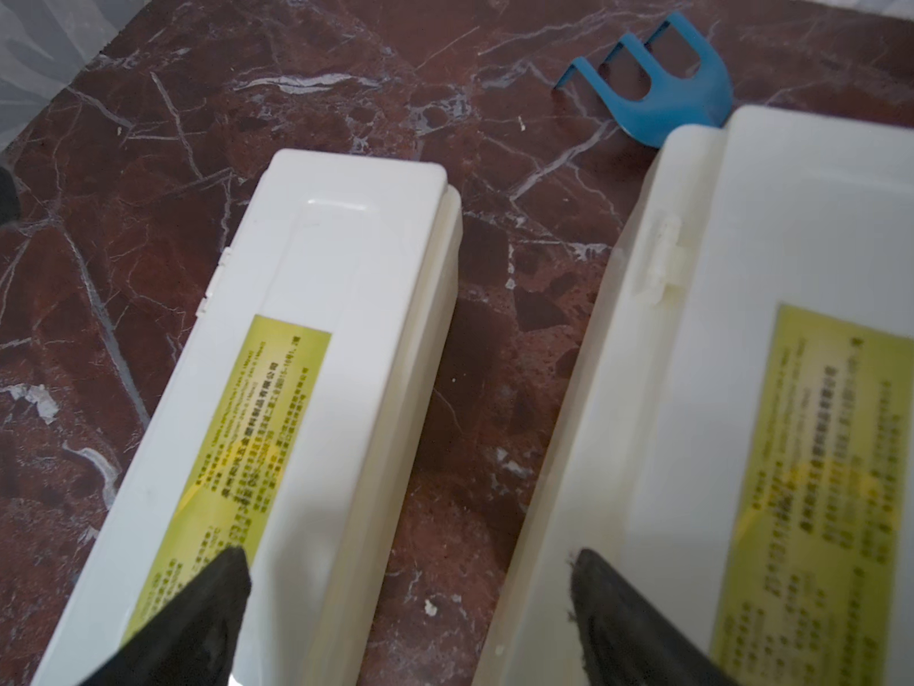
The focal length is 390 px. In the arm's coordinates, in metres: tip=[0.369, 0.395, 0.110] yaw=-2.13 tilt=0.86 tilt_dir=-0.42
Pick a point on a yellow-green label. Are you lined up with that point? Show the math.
Yellow-green label: pixel (220, 515)
Going straight down, the gripper lands at: (440, 541)
Offset right in the image ≈ -0.057 m
Offset up in the image ≈ 0.010 m
Image right, in the arm's axes = (cos(yaw), sin(yaw)) = (cos(-2.13), sin(-2.13)) = (-0.531, -0.848)
Image up, in the arm's axes = (-sin(yaw), cos(yaw)) = (0.848, -0.531)
Move = offset right * image right + offset up * image up = -0.057 * (-0.531, -0.848) + 0.010 * (0.848, -0.531) = (0.039, 0.043) m
New position = tip + move = (0.369, 0.395) + (0.039, 0.043) = (0.408, 0.438) m
Length of the move = sqrt(0.039^2 + 0.043^2) = 0.058 m
Lined up (within 0.02 m)? 0.058 >= 0.02, so no
